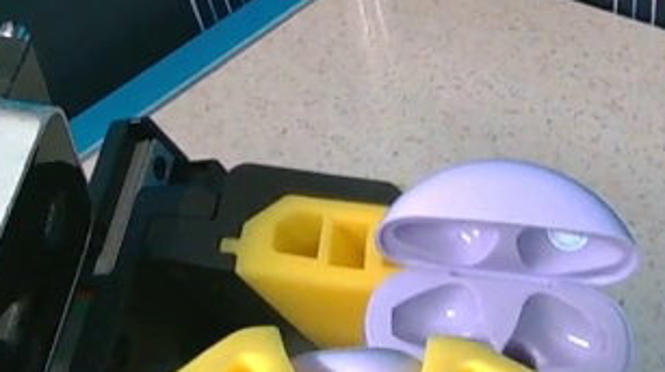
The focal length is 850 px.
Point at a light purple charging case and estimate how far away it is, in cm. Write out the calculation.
Pixel: (505, 249)
Endpoints: (378, 237), (597, 288)
Size in pixels = sqrt((597 - 378)^2 + (288 - 237)^2) = 225 px
True size ≈ 4.2 cm
Distance from the camera = focal length * true size / size in pixels = 850 * 4.2 / 225 = 15.9 cm
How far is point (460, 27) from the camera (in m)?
0.789
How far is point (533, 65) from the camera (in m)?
0.726
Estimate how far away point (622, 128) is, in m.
0.646
